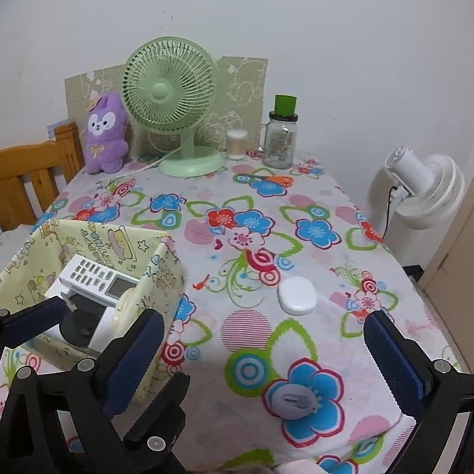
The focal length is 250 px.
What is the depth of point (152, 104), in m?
0.403
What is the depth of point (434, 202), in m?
0.618
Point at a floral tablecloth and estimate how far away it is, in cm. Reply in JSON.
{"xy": [233, 191], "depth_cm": 50.8}
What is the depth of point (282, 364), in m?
0.243
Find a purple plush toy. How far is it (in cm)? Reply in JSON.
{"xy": [105, 134], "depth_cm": 50.2}
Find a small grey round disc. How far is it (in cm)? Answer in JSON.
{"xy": [294, 401], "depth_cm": 20.4}
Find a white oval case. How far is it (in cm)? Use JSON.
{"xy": [297, 295], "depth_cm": 29.7}
